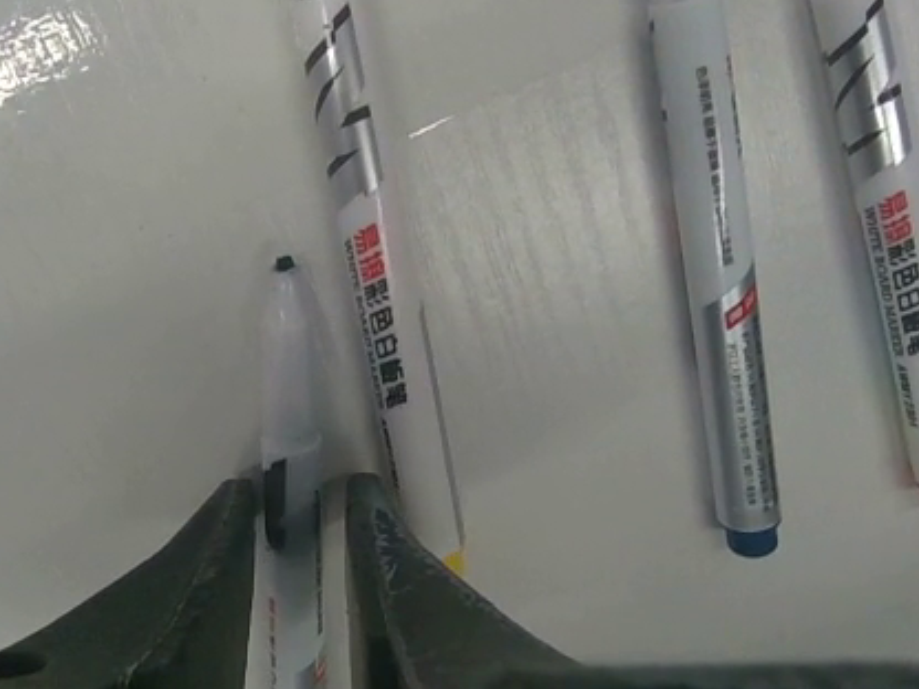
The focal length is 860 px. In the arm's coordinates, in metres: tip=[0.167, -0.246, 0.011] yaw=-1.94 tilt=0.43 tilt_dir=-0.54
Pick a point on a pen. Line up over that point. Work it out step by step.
Pen: at (869, 85)
Spot straight below the gripper: (299, 492)
Offset right in the picture ≈ 0.083 m
Offset up in the picture ≈ 0.069 m
Picture right, in the arm's axes = (cos(yaw), sin(yaw)) = (cos(-1.94), sin(-1.94)) = (-0.361, -0.933)
Picture up, in the arm's axes = (-sin(yaw), cos(yaw)) = (0.933, -0.361)
Move = offset right × picture right + offset up × picture up = 0.083 × (-0.361, -0.933) + 0.069 × (0.933, -0.361) = (0.034, -0.102) m
Goal = tip + move = (0.167, -0.246) + (0.034, -0.102) = (0.201, -0.348) m
Length of the move = √(0.034² + (-0.102)²) = 0.108 m
Lined up already (within 0.02 m)? 0.108 ≥ 0.02, so no
